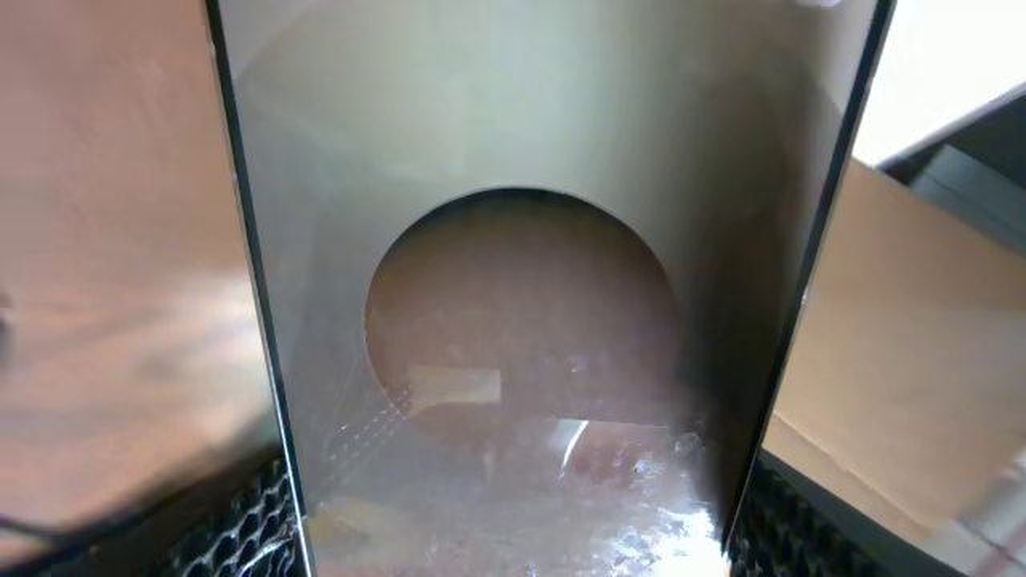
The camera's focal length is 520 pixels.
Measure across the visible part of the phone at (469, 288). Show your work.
Actual span ≈ 8.6 cm
Opposite edges: (255, 288), (805, 288)
Span in pixels = 805 − 255 = 550 px
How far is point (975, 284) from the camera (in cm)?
77.3
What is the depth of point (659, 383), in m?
0.086
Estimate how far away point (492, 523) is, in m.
0.100
